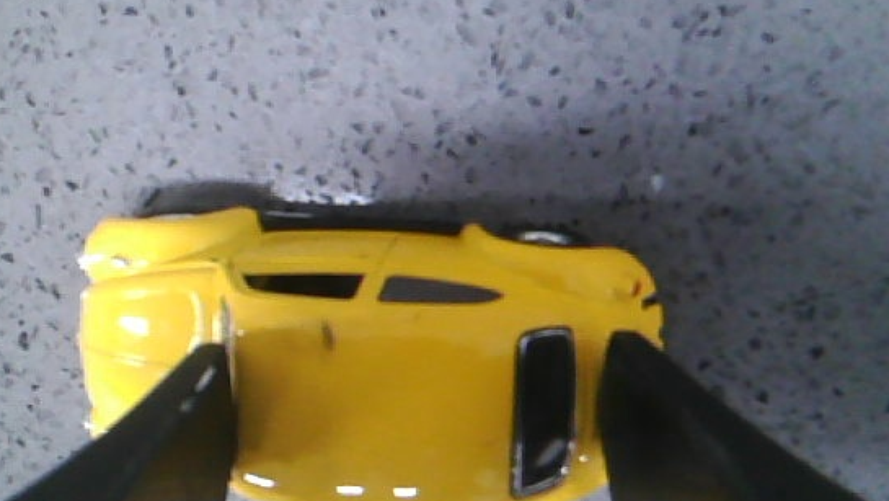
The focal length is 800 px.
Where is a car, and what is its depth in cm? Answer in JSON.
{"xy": [415, 363], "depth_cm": 11.1}
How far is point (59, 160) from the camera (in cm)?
16.2
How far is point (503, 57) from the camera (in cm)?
14.6
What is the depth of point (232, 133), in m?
0.155
